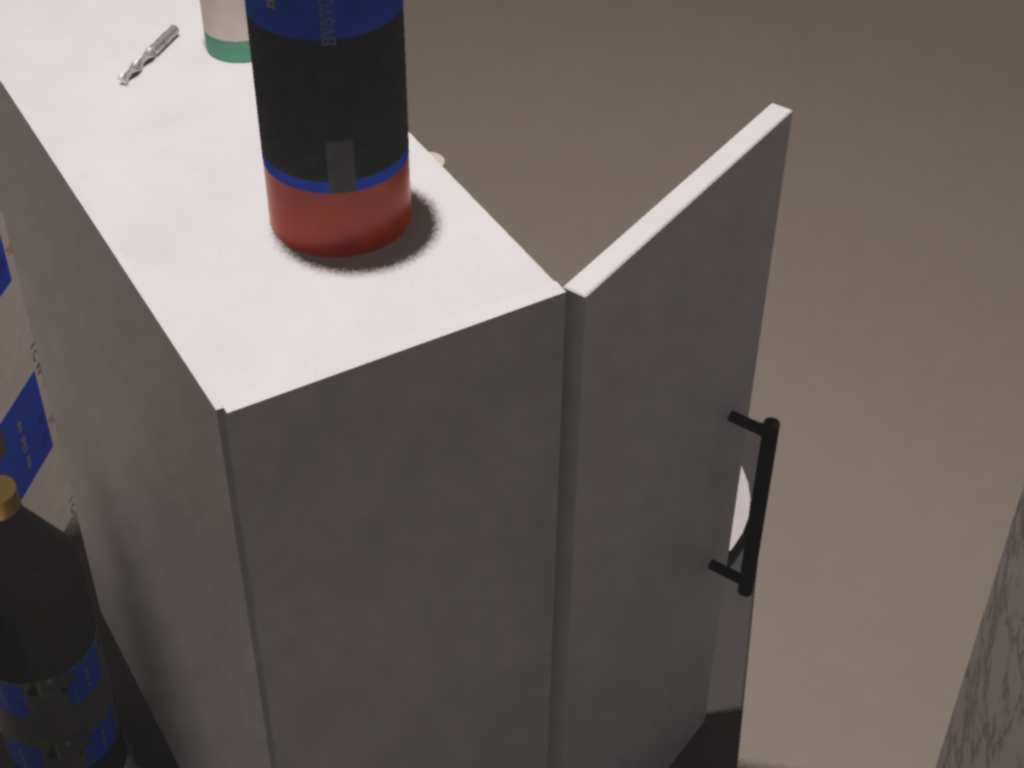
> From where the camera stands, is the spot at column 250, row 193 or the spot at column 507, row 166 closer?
The spot at column 250, row 193
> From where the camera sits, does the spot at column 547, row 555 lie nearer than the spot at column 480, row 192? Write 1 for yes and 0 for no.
1
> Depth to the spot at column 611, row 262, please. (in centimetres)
82.8 cm
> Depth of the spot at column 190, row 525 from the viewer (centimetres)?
89.5 cm
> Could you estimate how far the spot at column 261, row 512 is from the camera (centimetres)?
78.9 cm
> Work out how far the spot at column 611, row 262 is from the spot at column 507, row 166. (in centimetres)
270.1 cm
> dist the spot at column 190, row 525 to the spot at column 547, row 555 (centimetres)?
20.6 cm
